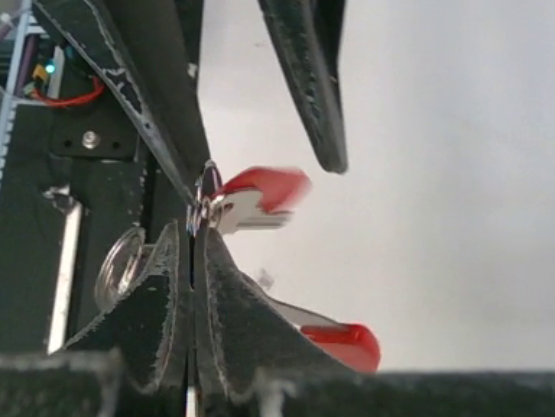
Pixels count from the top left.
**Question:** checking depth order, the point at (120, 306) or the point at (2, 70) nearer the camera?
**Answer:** The point at (120, 306)

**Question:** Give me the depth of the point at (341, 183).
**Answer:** Approximately 20.1 inches

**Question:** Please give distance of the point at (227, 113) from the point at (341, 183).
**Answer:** Approximately 4.4 inches

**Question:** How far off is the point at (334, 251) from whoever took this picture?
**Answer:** Approximately 19.4 inches

